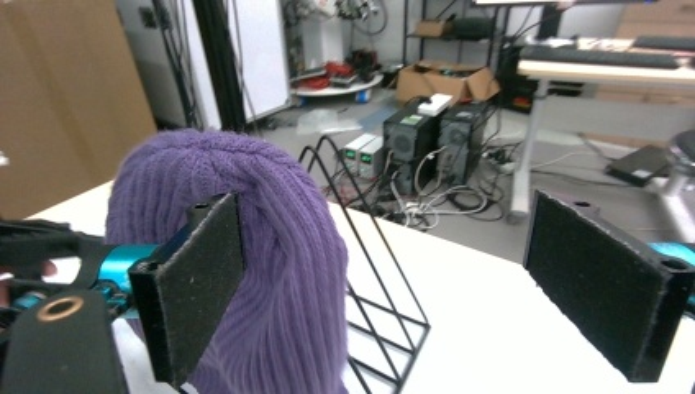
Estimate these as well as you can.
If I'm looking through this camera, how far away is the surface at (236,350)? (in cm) 15.8cm
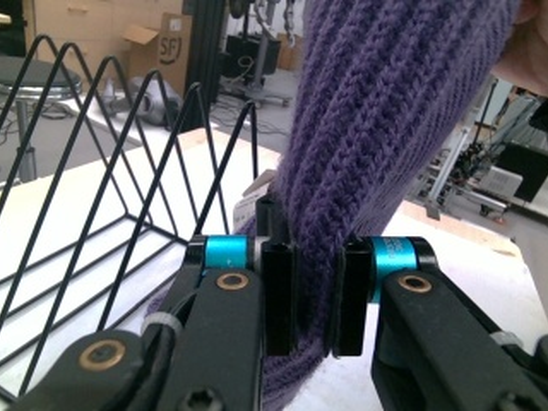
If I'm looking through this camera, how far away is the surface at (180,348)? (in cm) 5.5cm
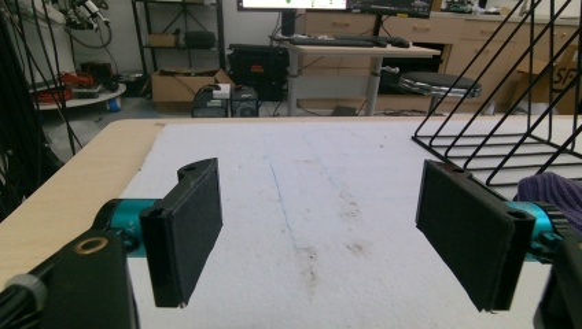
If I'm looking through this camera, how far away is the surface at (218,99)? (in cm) 154.0cm
